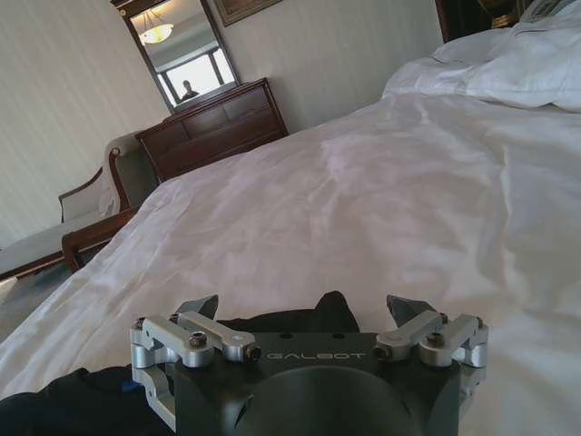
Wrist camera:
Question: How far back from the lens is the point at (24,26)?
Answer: 118.3 inches

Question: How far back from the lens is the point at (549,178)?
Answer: 16.8 inches

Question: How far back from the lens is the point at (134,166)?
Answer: 118.7 inches

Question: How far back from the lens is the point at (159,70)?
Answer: 122.6 inches

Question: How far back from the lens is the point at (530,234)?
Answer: 13.9 inches

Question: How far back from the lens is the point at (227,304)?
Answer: 17.4 inches

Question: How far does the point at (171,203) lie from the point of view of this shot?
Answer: 42.9 inches

